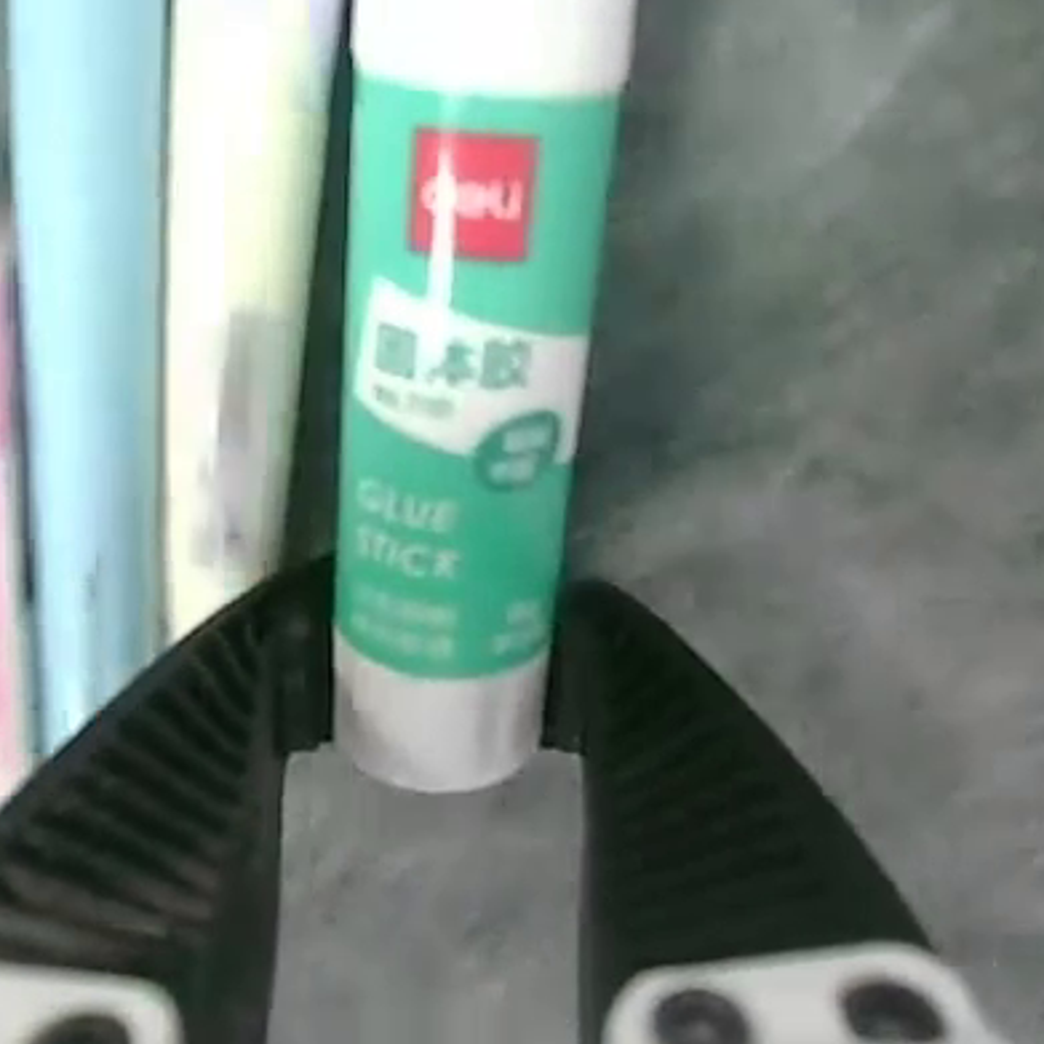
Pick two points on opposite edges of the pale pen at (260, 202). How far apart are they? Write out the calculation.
Physical size ≈ 1.2 cm
Opposite edges: (168, 197), (315, 205)
Size in the image = √((315 - 168)² + (205 - 197)²) = 147 px
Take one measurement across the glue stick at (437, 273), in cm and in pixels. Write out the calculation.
Physical size ≈ 1.9 cm
Opposite edges: (346, 267), (594, 285)
Size in the image = √((594 - 346)² + (285 - 267)²) = 249 px
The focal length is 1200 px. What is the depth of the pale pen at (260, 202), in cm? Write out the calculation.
Distance from the camera = focal length · physical size / size in the image = 1200 · 1.2 / 147 = 9.8 cm
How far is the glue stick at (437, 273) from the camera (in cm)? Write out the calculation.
Distance from the camera = focal length · physical size / size in the image = 1200 · 1.9 / 249 = 9.2 cm
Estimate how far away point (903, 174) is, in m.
0.104
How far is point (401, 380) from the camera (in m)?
0.092
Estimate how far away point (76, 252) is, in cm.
10.1
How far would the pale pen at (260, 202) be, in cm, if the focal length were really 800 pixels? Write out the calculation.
Distance from the camera = focal length · physical size / size in the image = 800 · 1.2 / 147 = 6.5 cm
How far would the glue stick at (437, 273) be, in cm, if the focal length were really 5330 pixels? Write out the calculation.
Distance from the camera = focal length · physical size / size in the image = 5330 · 1.9 / 249 = 40.7 cm
